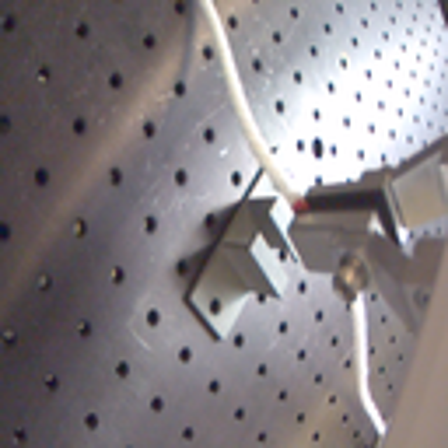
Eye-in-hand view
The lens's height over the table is 16.6 cm.
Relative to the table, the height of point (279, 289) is 2.9 cm.
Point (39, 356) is 0.0 cm above the table.
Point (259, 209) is 1.8 cm above the table.
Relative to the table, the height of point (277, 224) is 2.8 cm.
